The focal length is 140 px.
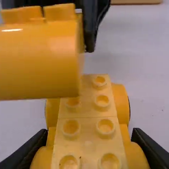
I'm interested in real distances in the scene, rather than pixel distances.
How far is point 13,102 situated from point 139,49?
0.174 meters

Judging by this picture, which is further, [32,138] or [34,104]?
[34,104]

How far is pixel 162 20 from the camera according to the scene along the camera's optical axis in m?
0.269

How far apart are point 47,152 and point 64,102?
0.026 meters

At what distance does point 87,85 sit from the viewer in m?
0.089

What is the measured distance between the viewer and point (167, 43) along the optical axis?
20.3cm

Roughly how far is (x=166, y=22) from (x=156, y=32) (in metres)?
0.054

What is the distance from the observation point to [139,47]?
7.81 inches

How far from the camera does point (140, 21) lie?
270mm

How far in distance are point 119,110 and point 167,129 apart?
52mm

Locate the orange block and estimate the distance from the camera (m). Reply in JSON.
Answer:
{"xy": [29, 62], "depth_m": 0.041}

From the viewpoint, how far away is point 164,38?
0.709 feet

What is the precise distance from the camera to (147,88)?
0.140 meters

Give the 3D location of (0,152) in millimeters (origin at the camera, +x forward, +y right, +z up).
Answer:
(103, -61, -50)

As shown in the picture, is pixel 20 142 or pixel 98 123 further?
pixel 20 142

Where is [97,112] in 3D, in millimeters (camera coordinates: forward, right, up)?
(75, 7, -15)

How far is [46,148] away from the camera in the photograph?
0.218 ft

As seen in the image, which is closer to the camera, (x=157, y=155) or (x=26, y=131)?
(x=157, y=155)
